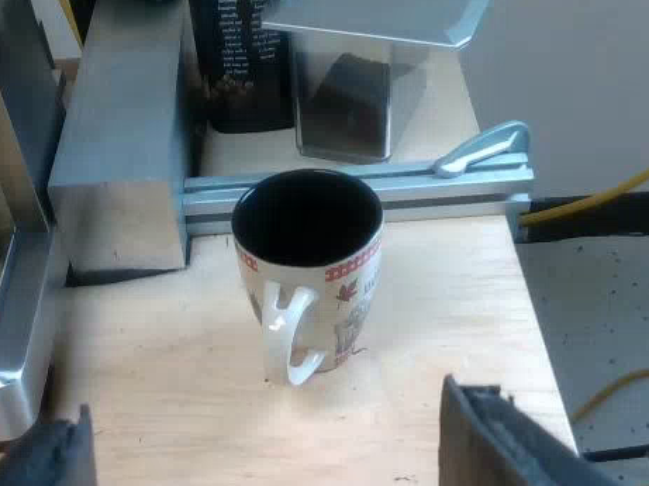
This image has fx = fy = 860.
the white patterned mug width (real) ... 7 cm
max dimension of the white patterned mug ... 12 cm
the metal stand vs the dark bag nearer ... the metal stand
